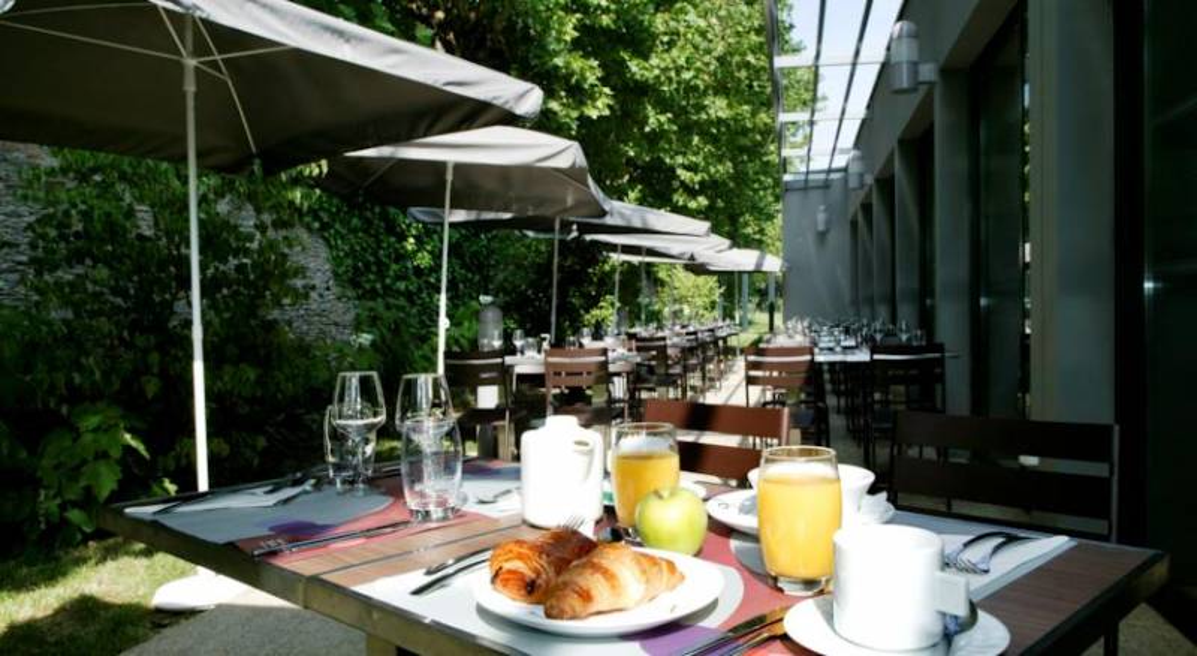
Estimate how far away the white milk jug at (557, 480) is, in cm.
134.1
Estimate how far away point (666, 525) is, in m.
1.189
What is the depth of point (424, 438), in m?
1.479
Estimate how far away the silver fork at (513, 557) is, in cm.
113.5
